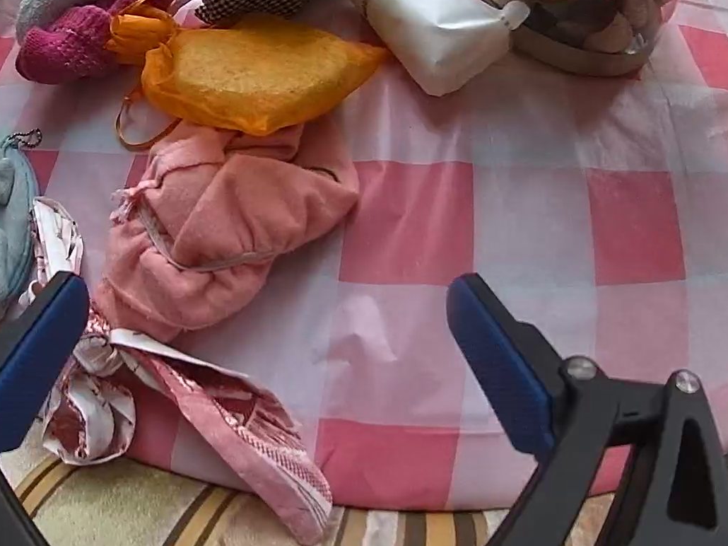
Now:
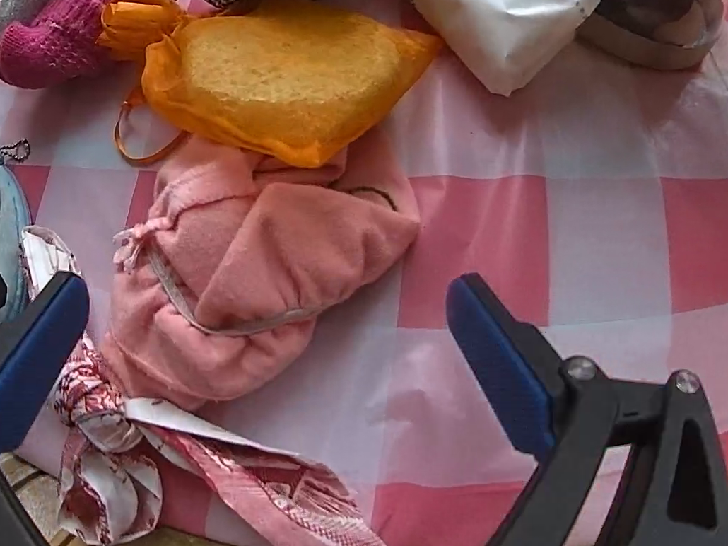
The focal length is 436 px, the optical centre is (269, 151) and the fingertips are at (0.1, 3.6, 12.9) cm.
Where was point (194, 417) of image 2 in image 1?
[166, 347]
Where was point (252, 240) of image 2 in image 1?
[218, 193]
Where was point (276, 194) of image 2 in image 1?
[240, 162]
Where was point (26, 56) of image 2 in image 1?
[45, 55]
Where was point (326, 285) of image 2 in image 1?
[276, 234]
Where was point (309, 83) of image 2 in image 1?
[270, 79]
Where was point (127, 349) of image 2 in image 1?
[116, 285]
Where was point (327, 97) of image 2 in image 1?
[282, 90]
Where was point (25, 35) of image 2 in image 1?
[45, 38]
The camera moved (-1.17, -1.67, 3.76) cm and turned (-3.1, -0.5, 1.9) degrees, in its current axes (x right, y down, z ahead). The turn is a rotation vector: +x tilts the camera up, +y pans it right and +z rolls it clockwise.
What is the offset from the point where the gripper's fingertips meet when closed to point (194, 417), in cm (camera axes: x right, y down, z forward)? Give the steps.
Match in image 1: (166, 347)
Lens distortion: too large to triangulate
Depth by eye ≈ 11.6 cm
Right of the camera ≈ -2.3 cm
Down from the camera ≈ 8.3 cm
Offset = (right, down, depth) − fingertips = (-2.3, 8.3, 11.6) − (0.1, 3.6, 12.9) = (-2.4, 4.7, -1.3) cm
Between the fingers? no
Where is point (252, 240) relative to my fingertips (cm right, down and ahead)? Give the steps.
Match in image 1: (218, 193)
Lens distortion: small
Corrected for the turn = (218, 193) rotated by (3.1, 0.5, -1.9) degrees = (223, 171)
Shift in y = 171 − 240 = -69 px
Pixels from centre = 171 − 151 = 20 px
Depth = (focal length × move down − pixels from centre × move ahead) ÷ shift = (436 × (-1.67) − 20 × 3.76) ÷ (-69) = (-728.12 − 75.2) ÷ (-69) = -803.32 ÷ (-69) = 11.6 cm
Right of the camera = (x − centre x) × depth ÷ focal length = (252 − 269) × 11.6 ÷ 436 = -0.5 cm
Down from the camera = (y − centre y) × depth ÷ focal length = (240 − 151) × 11.6 ÷ 436 = 2.4 cm
Offset = (right, down, depth) − fingertips = (-0.5, 2.4, 11.6) − (0.1, 3.6, 12.9) = (-0.6, -1.2, -1.3) cm
Between the fingers? maybe
